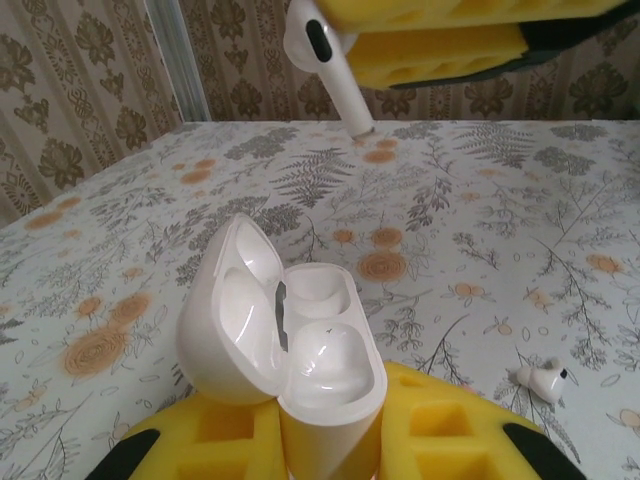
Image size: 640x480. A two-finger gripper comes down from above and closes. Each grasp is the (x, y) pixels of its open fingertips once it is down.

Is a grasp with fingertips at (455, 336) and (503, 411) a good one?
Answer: No

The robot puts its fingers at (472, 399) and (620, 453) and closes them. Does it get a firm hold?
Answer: No

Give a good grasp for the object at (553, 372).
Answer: [[509, 390], [581, 373]]

